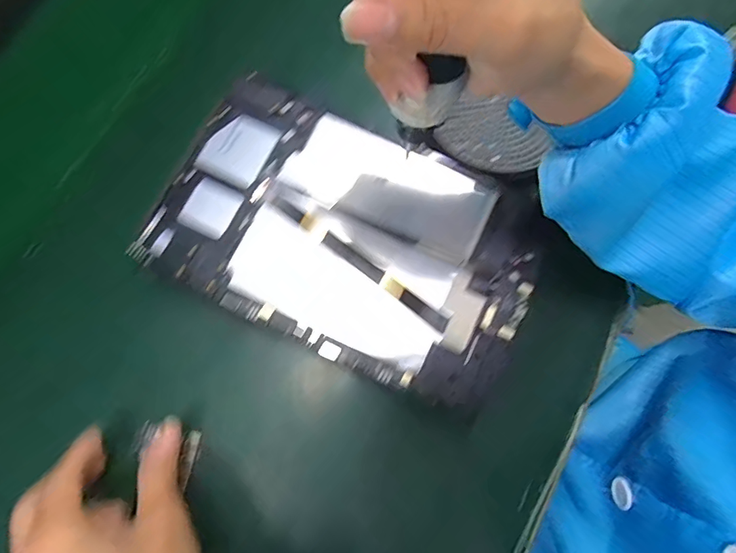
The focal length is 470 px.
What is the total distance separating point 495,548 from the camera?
0.29 metres

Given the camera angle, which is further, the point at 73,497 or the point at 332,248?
the point at 332,248

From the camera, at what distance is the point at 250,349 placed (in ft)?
1.07

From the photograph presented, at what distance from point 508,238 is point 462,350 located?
0.08 metres

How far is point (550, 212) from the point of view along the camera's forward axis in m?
0.26

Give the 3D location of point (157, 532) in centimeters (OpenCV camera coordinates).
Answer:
(-10.3, 12.5, 22.8)

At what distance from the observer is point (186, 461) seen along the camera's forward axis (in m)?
0.29

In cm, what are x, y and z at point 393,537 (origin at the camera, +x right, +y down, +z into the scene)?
(1.6, 17.0, 30.3)

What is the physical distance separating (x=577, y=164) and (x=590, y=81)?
42mm

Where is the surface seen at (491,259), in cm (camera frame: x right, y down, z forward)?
(8.0, -1.1, 30.3)

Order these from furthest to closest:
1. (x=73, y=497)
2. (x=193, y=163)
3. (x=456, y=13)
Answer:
(x=193, y=163)
(x=73, y=497)
(x=456, y=13)

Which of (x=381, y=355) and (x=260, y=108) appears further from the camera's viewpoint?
(x=260, y=108)

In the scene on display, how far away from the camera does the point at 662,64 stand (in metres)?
0.22

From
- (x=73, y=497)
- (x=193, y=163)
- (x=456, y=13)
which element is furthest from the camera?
(x=193, y=163)

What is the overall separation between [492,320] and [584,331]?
7.4 cm

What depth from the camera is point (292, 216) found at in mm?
308

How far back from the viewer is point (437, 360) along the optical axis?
0.944ft

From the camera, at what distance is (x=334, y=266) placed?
304mm

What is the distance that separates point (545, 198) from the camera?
25.4 cm

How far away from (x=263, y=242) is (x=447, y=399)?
0.502 ft

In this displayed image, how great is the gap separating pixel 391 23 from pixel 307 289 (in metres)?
0.18

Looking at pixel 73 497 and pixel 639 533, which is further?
pixel 639 533

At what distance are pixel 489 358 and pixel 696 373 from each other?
175 mm
